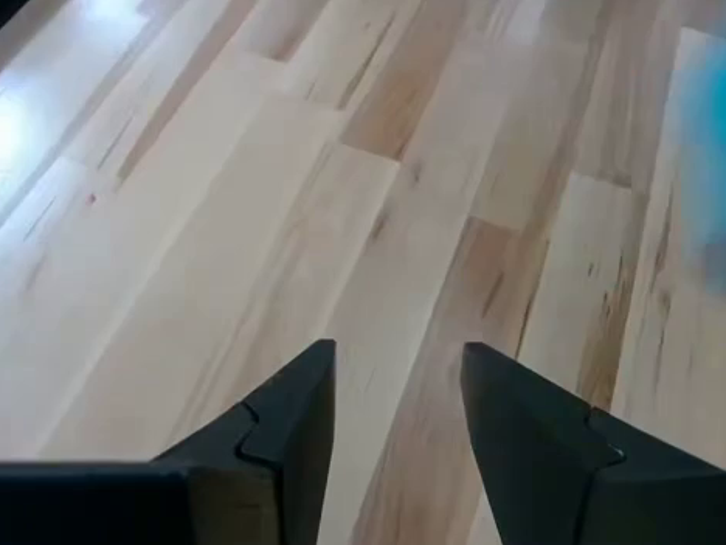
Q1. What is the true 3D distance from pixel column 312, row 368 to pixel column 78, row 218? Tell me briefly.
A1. Close to 21.9 centimeters.

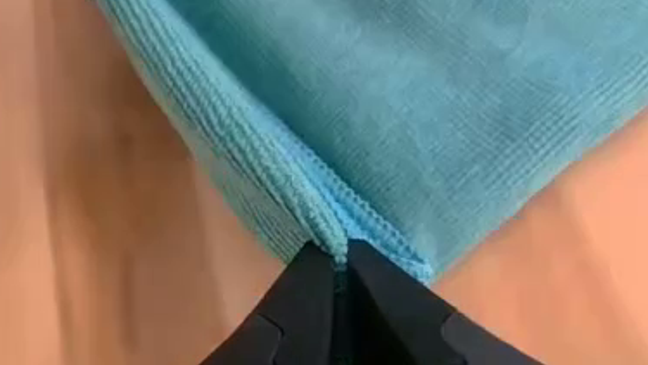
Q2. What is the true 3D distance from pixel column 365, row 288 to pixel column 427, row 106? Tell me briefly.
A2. Close to 7.8 centimeters.

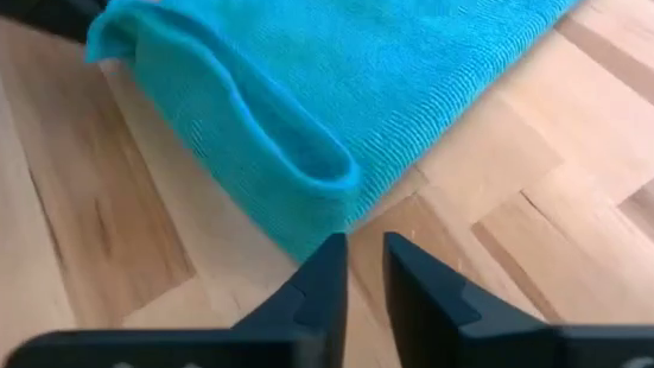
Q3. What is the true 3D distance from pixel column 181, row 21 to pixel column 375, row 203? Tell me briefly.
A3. Close to 9.8 centimeters.

